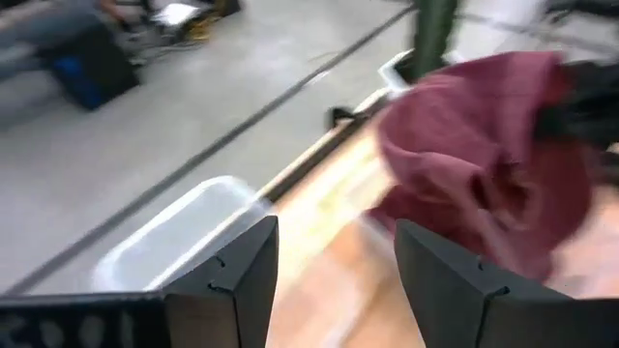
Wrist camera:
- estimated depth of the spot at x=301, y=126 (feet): 6.6
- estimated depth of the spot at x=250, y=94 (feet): 7.5
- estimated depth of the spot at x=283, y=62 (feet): 8.3
